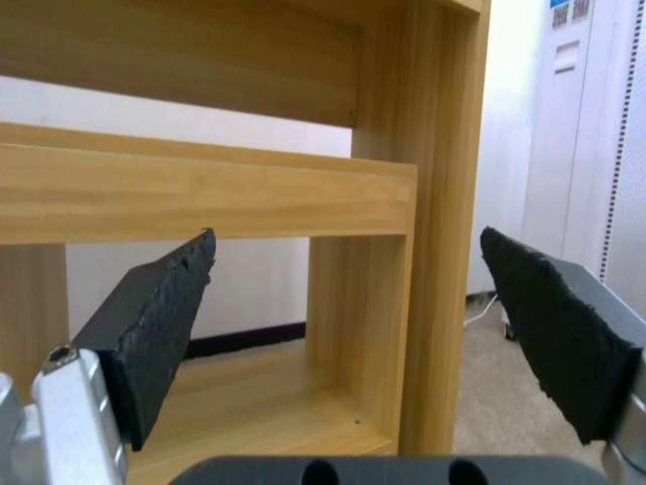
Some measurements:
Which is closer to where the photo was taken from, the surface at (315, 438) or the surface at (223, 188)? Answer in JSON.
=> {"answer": "surface at (223, 188)"}
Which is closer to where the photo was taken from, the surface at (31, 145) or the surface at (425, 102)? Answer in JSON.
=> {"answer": "surface at (31, 145)"}
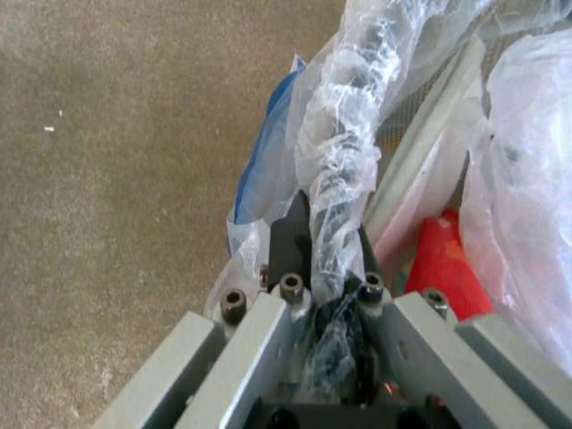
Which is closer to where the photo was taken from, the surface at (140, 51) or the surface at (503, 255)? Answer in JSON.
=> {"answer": "surface at (503, 255)"}
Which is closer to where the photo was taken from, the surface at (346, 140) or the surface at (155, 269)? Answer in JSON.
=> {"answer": "surface at (346, 140)"}
